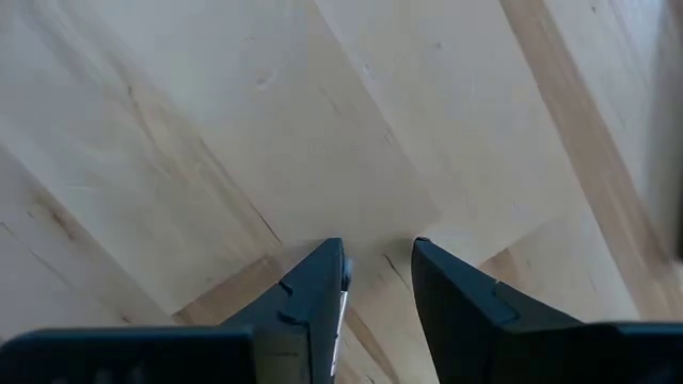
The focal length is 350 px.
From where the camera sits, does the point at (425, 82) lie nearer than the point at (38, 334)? no
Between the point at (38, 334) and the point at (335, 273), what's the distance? approximately 5.8 centimeters
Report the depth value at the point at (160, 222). approximately 9.0 centimeters
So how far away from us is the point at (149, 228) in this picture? approximately 9.1 centimeters
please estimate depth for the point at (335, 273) approximately 8.5 centimeters
